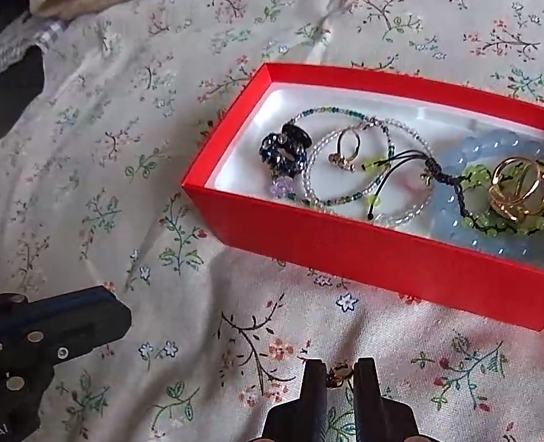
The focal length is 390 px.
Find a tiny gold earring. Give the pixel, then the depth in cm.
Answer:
(338, 372), 16.6 cm

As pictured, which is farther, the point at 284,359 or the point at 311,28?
the point at 311,28

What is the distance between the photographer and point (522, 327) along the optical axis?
0.15m

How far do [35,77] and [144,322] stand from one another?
70.8 centimetres

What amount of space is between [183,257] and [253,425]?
0.340ft

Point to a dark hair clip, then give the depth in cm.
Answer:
(284, 152), 18.6 cm

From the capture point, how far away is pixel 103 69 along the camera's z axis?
448 mm

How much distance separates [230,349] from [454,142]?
0.15 m

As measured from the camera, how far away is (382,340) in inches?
6.66

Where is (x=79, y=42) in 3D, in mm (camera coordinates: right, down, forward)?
(-324, -296, 539)

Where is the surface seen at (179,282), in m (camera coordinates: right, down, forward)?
(-0.053, 0.033, 0.218)

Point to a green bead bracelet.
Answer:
[481, 219]

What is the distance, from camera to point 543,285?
11.8cm

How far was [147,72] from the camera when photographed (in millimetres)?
355

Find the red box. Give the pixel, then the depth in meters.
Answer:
(392, 250), 0.149 meters

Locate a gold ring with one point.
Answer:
(522, 184)

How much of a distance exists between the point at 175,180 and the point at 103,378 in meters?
0.13

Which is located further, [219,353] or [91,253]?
[91,253]

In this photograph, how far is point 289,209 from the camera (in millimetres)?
156

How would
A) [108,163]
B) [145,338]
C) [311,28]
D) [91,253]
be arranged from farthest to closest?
1. [311,28]
2. [108,163]
3. [91,253]
4. [145,338]

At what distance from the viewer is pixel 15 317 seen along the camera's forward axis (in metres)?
0.13

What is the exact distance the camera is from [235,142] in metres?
0.21
